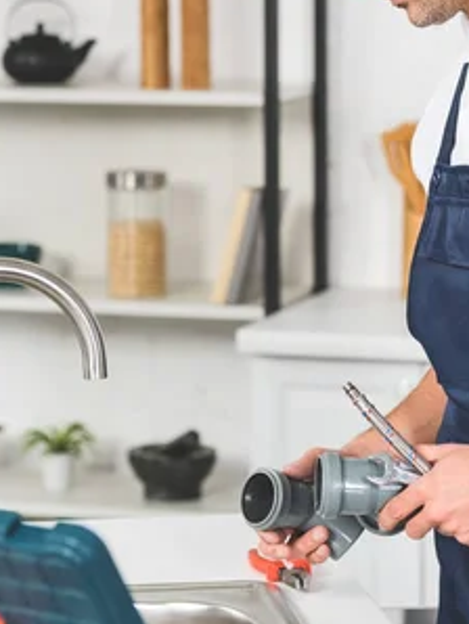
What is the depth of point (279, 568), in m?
2.068
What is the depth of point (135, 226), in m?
3.973
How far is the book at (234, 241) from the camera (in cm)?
390.0
